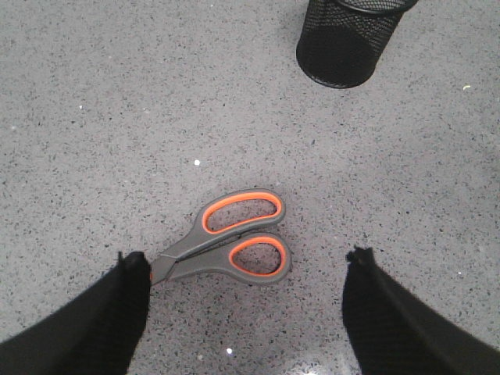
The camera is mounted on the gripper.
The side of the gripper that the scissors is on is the left.
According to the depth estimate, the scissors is 295 mm from the camera.
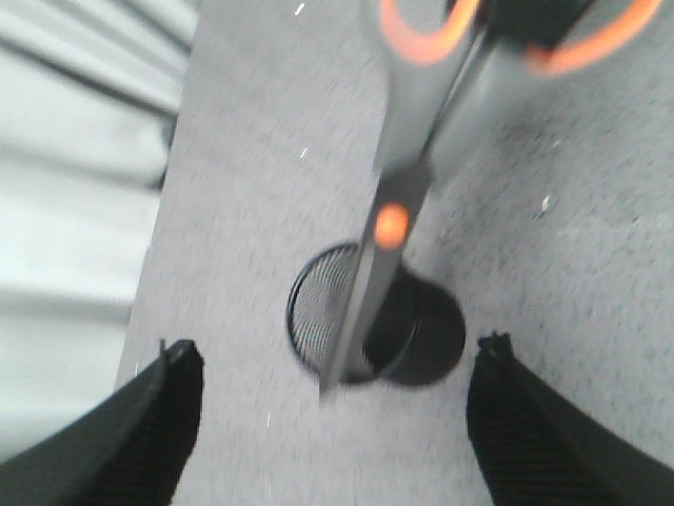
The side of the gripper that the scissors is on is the right.
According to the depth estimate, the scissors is 145 mm from the camera.
